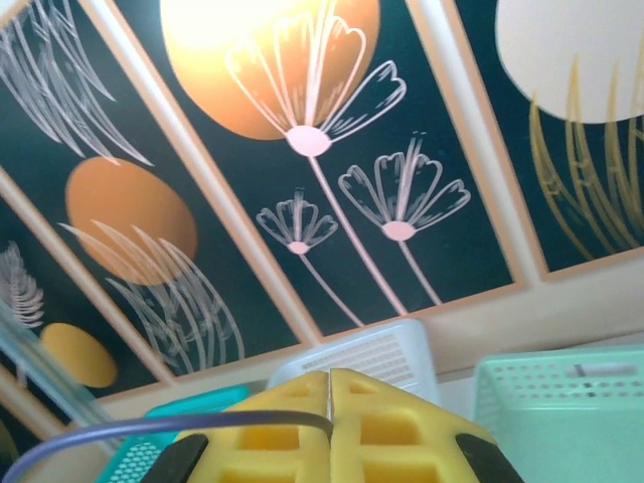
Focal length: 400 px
Of the surface at <69, 315> and the surface at <112, 49>, the more distant from the viewpoint is the surface at <69, 315>.
Between the surface at <276, 136> and the surface at <83, 264>, the nearer to the camera turns out to be the surface at <276, 136>.
The estimated distance from the surface at <301, 204> to the surface at <25, 352> is 0.713 m.
Taking depth into account, the surface at <112, 49> and the surface at <69, 315> are 0.527 m apart.
Comparing the surface at <301, 204> with the surface at <25, 352>, the object at greater depth is the surface at <25, 352>.
The surface at <182, 270> appears at a camera distance of 0.661 m.
The 3D distance between the surface at <83, 264> and the surface at <276, 136> comes to 0.447 m.
